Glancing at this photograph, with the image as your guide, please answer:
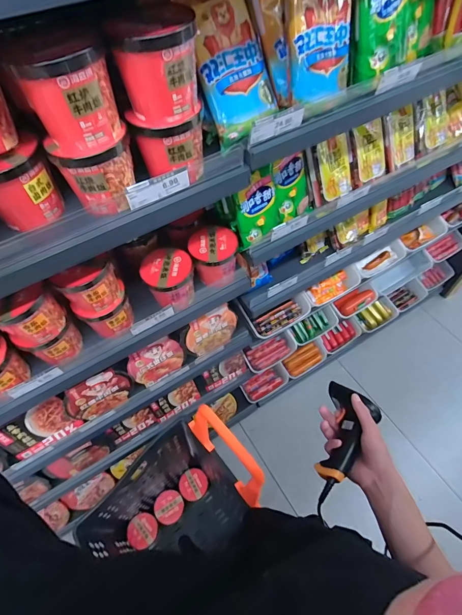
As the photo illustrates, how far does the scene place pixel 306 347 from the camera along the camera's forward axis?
1.632 meters

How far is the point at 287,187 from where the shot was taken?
749 mm

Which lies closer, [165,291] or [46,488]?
[165,291]

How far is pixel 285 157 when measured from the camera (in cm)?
73.0

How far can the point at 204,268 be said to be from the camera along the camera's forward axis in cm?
75.8

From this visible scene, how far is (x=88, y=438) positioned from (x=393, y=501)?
0.943 meters

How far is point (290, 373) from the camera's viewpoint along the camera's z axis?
158.9 centimetres

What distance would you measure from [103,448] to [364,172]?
1.178 m

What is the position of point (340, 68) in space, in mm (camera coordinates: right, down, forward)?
(180, -393, 552)

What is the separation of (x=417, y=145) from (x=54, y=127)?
889 mm

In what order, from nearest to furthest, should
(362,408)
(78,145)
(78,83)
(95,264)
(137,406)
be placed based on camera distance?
1. (78,83)
2. (78,145)
3. (362,408)
4. (95,264)
5. (137,406)

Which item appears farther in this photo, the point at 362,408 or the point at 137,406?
the point at 137,406

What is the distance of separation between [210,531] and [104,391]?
3.075 ft

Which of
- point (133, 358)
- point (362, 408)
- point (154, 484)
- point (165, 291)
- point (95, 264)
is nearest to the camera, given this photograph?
point (362, 408)

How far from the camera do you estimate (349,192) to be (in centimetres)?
81.6

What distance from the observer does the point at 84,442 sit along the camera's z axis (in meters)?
1.088

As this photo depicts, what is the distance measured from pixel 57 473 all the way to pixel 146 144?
42.97 inches

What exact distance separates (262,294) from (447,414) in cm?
158.7

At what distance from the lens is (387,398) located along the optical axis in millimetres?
1912

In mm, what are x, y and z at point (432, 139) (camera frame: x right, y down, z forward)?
(544, -456, 910)

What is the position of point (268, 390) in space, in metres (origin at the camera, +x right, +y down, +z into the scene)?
(0.173, 0.382, 1.554)

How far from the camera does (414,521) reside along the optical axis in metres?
0.451

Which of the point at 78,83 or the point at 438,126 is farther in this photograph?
the point at 438,126
